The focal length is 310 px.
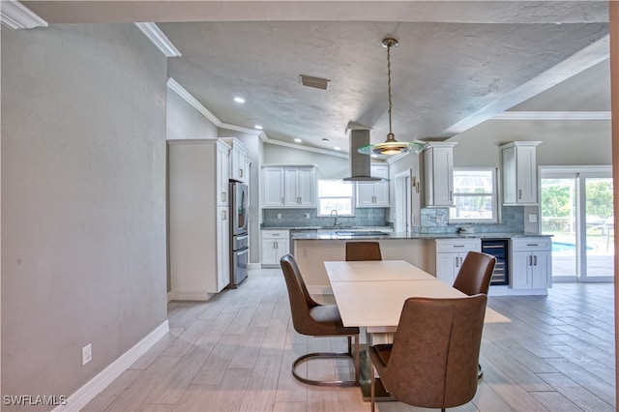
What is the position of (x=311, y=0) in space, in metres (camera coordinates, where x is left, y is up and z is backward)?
(-0.01, 1.01, -1.50)

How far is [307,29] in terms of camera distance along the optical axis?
2363 mm

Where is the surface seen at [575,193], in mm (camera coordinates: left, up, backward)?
(-4537, 206, -5215)

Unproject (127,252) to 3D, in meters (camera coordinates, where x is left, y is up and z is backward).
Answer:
(1.51, -0.39, -2.54)

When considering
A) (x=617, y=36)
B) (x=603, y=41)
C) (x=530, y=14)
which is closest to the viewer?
(x=617, y=36)

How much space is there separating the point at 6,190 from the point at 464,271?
10.2 ft

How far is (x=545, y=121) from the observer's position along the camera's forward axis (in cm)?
513

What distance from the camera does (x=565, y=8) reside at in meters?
1.58

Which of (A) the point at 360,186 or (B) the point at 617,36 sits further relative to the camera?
(A) the point at 360,186

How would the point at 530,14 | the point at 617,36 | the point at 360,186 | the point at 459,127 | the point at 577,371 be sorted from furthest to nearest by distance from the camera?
1. the point at 360,186
2. the point at 459,127
3. the point at 577,371
4. the point at 530,14
5. the point at 617,36

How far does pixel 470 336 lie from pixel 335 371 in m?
1.36

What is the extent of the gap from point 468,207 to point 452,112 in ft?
7.09

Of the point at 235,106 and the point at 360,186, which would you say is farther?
the point at 360,186

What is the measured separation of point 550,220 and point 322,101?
4476 mm

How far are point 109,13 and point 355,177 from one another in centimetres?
331

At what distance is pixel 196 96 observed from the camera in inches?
192

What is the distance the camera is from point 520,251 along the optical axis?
14.7 feet

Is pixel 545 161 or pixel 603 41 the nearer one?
pixel 603 41

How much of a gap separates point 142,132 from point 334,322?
7.79 feet

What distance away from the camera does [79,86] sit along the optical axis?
81.4 inches

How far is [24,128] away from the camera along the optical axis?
1648 mm

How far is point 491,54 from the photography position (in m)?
2.28

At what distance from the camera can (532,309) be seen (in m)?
3.89
